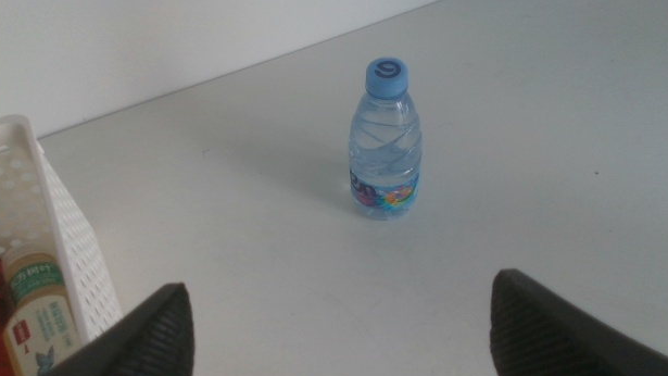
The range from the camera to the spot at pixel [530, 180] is forty-eight centimetres.
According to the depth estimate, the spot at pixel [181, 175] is fifty-two centimetres from the camera.
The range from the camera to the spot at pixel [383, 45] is sixty-three centimetres.
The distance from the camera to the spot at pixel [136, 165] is fifty-three centimetres.
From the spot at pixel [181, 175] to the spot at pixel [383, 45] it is thirty centimetres.
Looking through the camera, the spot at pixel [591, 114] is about fifty-three centimetres away.
